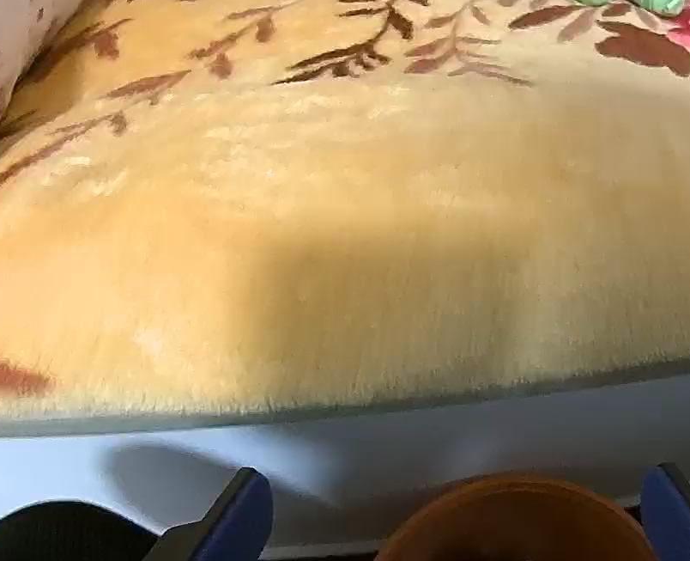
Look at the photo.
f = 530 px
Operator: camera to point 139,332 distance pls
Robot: Point 139,332 appears at a camera distance of 7.5 inches.
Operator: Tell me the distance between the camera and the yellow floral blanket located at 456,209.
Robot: The distance between the lens and the yellow floral blanket located at 456,209 is 7.8 inches.
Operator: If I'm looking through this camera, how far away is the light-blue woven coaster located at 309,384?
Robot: The camera can't see the light-blue woven coaster from here.
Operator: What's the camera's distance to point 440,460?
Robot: The distance from the camera to point 440,460 comes out to 13.6 inches.
